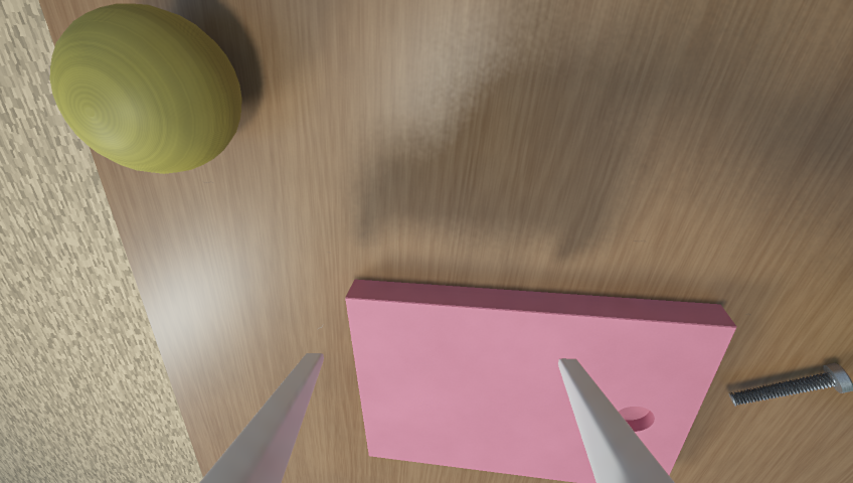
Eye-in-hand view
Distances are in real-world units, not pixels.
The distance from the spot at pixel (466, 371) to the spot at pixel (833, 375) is 19.8 cm.
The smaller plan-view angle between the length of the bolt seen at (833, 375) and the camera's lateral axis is 30°.
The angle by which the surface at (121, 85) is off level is 25°.
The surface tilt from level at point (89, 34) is 49°.
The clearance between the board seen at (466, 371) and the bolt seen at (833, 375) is 2.0 cm.
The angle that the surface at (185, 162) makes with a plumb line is 25°.
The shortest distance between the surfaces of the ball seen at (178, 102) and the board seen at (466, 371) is 9.8 cm.
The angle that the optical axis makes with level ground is 59°.
